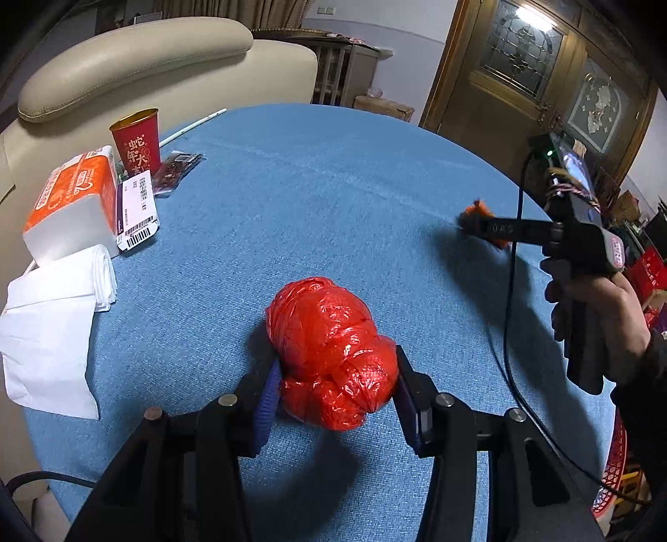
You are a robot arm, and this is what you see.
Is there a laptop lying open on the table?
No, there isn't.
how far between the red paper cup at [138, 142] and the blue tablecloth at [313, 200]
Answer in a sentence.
It's about 23.3 cm.
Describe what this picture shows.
A black gripper is at a red plastic bundle on a table with a blue cloth, with a red cup, a tissue pack and white tissues to the left, while a person's hand holds another black gripper device on the right.
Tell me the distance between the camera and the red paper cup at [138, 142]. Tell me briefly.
Looks like 20.2 cm.
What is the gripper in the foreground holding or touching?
It has a crumpled red plastic bundle between its jaws.
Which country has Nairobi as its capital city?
Kenya
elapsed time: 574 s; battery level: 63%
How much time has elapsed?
574 s
